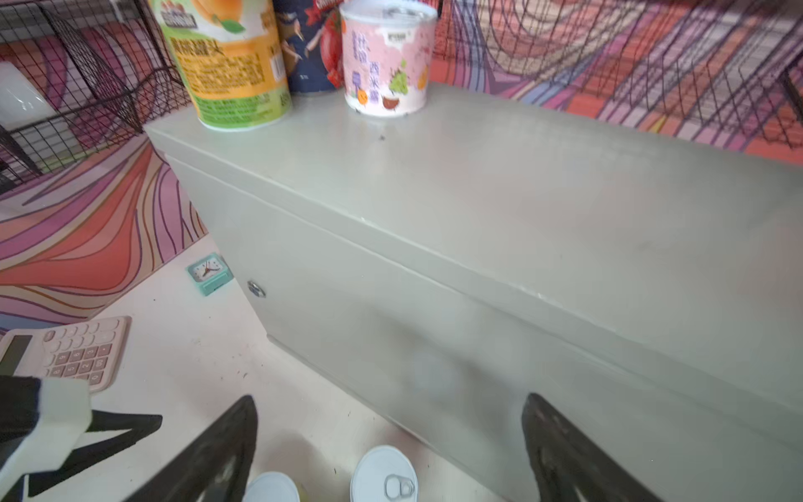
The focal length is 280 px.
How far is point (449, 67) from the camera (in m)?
0.461
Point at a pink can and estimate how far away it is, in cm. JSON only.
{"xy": [389, 28], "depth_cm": 19.7}
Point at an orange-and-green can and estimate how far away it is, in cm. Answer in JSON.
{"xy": [221, 35], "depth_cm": 17.5}
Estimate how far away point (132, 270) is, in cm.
59.2
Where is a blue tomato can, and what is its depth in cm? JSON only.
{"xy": [308, 19], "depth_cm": 22.1}
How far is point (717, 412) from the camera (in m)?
0.116
